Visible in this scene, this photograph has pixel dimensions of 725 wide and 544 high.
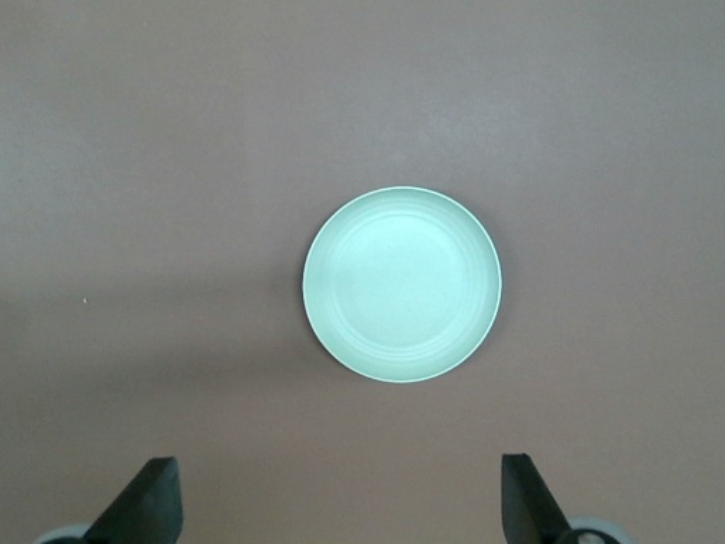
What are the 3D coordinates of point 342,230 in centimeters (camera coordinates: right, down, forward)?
(-2.3, -4.7, 61.5)

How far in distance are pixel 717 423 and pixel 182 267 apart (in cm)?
67.3

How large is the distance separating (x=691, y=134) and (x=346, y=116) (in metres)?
0.396

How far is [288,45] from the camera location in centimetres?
59.9

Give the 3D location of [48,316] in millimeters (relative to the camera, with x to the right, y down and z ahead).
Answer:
(-366, 52, 642)

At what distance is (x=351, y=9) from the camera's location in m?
0.593

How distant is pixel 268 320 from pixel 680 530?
581 millimetres

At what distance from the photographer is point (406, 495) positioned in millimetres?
672

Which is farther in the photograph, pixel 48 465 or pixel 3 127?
pixel 48 465

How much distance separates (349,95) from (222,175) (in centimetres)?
16.9

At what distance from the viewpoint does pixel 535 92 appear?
0.604m

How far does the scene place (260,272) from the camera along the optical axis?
0.634 m

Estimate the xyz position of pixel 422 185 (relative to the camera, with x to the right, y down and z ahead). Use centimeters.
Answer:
(6.8, -9.9, 62.0)

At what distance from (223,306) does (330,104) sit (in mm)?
261

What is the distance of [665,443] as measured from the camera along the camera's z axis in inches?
26.04

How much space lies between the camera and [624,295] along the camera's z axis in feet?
2.086

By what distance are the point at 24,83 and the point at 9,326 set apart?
0.910ft

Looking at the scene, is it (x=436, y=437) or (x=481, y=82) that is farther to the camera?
(x=436, y=437)

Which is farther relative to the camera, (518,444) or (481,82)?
(518,444)

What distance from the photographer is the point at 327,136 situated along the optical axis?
612 mm

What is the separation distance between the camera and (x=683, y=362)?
2.122 ft
